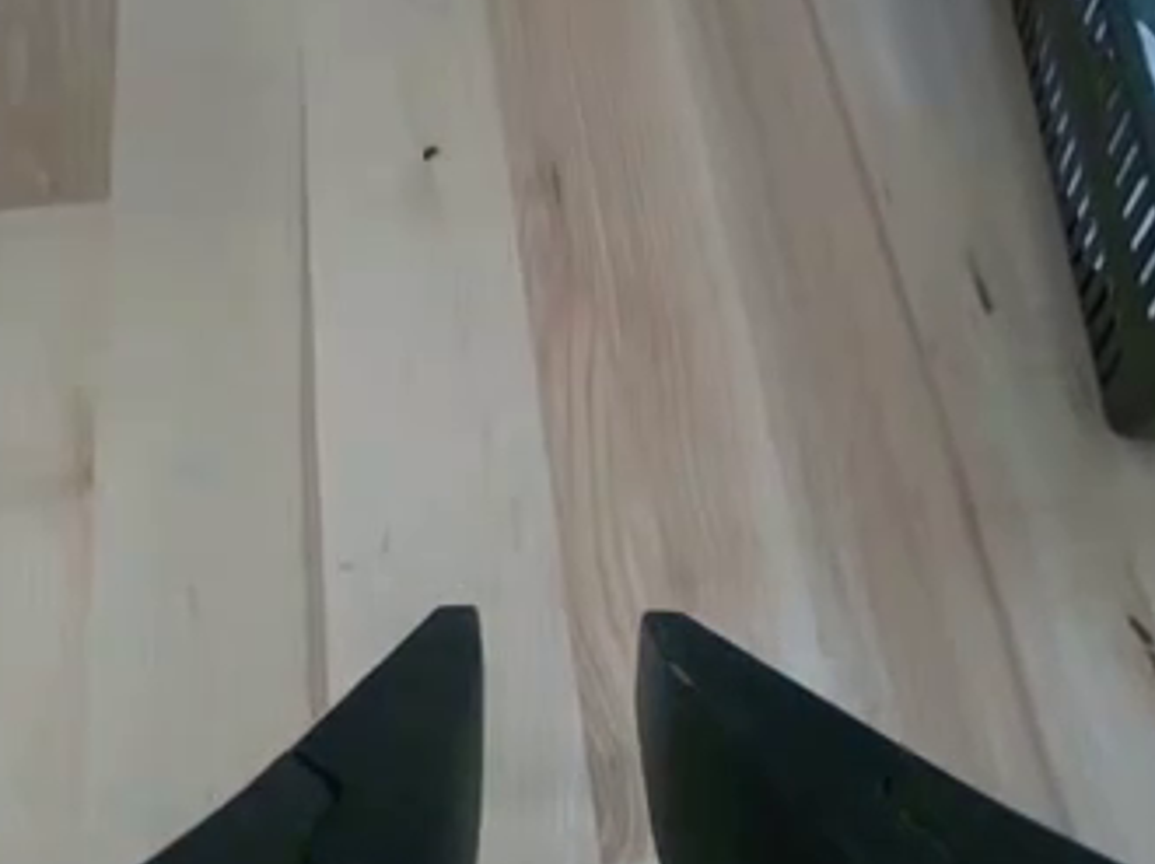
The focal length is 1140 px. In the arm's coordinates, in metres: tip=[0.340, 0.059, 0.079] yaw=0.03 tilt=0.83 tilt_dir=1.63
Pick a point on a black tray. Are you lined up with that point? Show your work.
Black tray: pixel (1083, 141)
Spot straight below the gripper: (539, 818)
Error right in the picture ≈ 0.106 m
Error up in the picture ≈ 0.119 m
Picture right, in the arm's axes = (cos(yaw), sin(yaw)) = (cos(0.03), sin(0.03)) = (1.000, 0.030)
Picture up, in the arm's axes = (-sin(yaw), cos(yaw)) = (-0.030, 1.000)
Move = error right * picture right + error up * picture up = 0.106 * (1.000, 0.030) + 0.119 * (-0.030, 1.000) = (0.102, 0.122) m
Goal = tip + move = (0.340, 0.059) + (0.102, 0.122) = (0.442, 0.181) m
Length of the move = sqrt(0.102^2 + 0.122^2) = 0.159 m
Lined up (within 0.02 m)? 0.159 >= 0.02, so no
